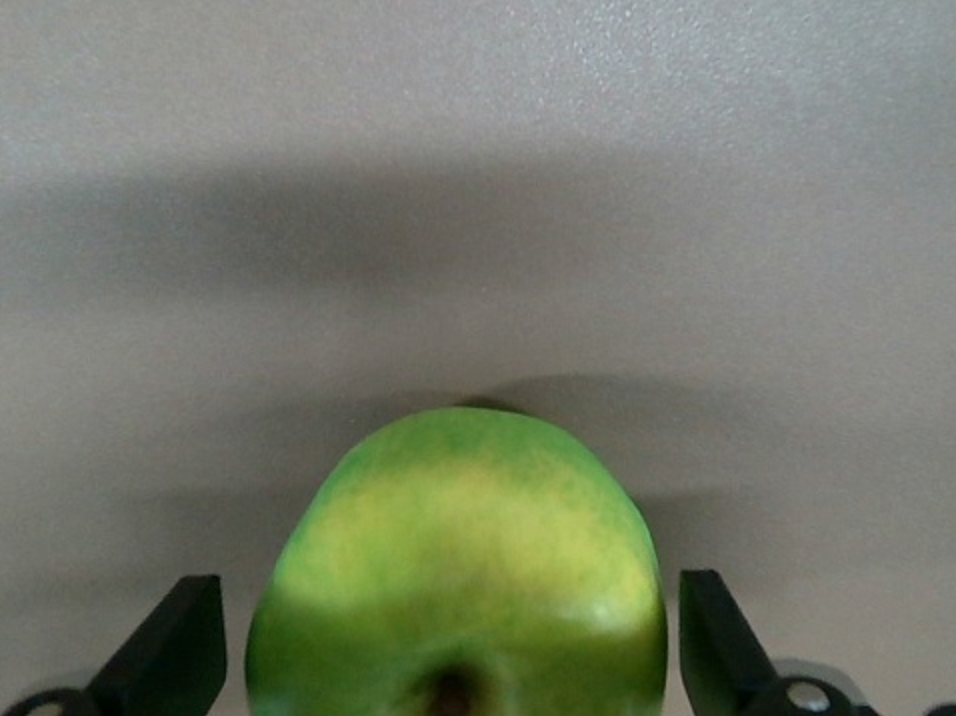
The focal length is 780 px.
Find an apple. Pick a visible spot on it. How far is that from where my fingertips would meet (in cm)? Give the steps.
Where the fingertips would meet: at (451, 587), depth ~ 16.4 cm
Apple: at (461, 621), depth ~ 11.8 cm
Ahead = object depth - fingertip depth = 11.8 - 16.4 = -4.6 cm
Right of the fingertips ~ 0.4 cm
Down from the fingertips ~ -1.1 cm
Straight-line distance = sqrt(ahead**2 + right**2 + down**2) = sqrt((-4.6)**2 + 0.4**2 + (-1.1)**2) = 4.7 cm
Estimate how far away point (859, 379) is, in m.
0.18
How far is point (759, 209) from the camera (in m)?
0.17
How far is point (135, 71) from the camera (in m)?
0.17
